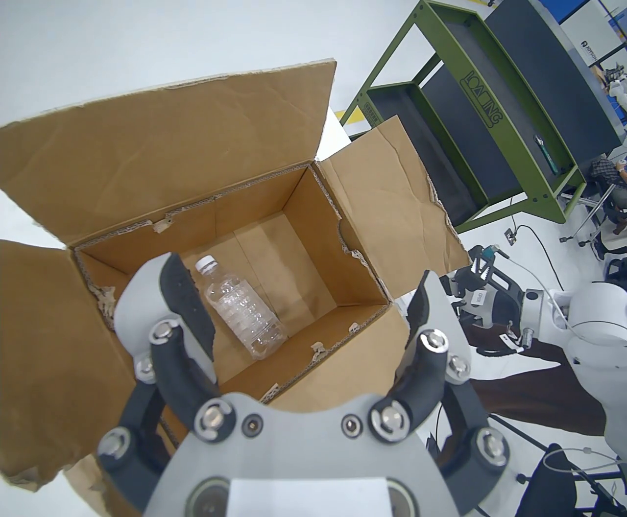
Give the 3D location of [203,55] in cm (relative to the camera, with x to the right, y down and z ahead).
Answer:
(-55.8, -112.9, 121.1)

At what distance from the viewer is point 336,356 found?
28.1 cm

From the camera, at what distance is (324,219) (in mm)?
368

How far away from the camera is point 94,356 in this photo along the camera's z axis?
18.2 centimetres

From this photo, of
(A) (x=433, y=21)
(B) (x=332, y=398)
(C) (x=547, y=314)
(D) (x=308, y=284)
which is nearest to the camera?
(B) (x=332, y=398)

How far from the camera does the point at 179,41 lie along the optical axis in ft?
3.861

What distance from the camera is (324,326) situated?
38.9 centimetres

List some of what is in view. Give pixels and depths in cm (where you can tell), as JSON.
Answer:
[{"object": "green metal cart", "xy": [490, 127], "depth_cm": 61.2}, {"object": "clear plastic bottle", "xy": [242, 314]}]

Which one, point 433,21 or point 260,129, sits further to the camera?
point 433,21

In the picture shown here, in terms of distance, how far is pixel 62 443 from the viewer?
0.123m

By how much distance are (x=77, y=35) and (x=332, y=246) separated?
171.0 centimetres

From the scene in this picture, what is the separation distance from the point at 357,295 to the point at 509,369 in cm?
175.3

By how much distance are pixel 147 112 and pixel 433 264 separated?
35.7 centimetres

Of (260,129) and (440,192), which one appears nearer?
(260,129)

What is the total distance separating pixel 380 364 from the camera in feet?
0.970

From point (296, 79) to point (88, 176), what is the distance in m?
0.199

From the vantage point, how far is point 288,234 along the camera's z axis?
466 mm

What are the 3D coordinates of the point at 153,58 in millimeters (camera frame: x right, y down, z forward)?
(-774, -1030, 1102)
